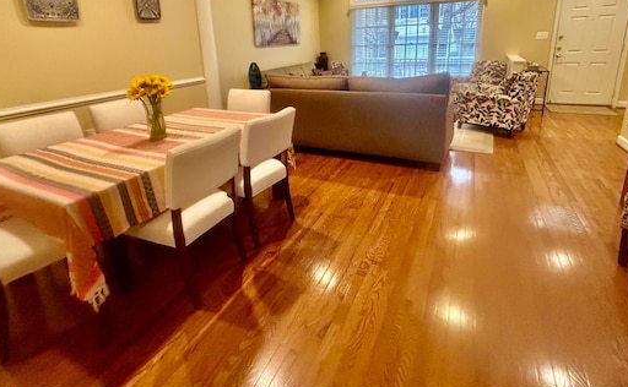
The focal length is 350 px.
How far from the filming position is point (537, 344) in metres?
1.52

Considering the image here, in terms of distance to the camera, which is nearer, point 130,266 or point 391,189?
point 130,266

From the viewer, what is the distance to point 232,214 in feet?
6.66

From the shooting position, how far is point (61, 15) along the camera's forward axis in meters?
2.80

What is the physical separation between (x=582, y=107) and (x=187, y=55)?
6.02 metres

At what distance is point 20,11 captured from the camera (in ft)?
8.46

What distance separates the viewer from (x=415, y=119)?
10.7 feet

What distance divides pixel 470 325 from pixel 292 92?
2.88 metres

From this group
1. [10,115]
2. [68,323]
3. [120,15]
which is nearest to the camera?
[68,323]

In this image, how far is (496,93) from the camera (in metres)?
4.27

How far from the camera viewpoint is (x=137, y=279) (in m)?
2.04

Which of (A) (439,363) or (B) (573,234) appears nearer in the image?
(A) (439,363)

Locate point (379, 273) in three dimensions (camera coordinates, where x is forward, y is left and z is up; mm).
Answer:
(2016, -374, -451)

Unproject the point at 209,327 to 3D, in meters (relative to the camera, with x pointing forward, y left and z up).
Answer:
(1.70, 0.49, -0.63)

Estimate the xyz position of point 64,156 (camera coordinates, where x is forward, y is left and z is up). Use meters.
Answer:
(1.84, 1.29, 0.20)

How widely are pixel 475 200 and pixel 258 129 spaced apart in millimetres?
1851

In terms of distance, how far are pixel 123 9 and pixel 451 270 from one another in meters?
3.65

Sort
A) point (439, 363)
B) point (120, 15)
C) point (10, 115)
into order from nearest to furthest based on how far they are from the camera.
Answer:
point (439, 363), point (10, 115), point (120, 15)

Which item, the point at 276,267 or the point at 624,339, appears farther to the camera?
the point at 276,267

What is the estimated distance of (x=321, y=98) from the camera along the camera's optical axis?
11.9 ft

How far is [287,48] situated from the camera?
6.12 m

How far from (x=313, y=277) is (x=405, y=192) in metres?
1.35

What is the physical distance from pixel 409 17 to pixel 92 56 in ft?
17.5
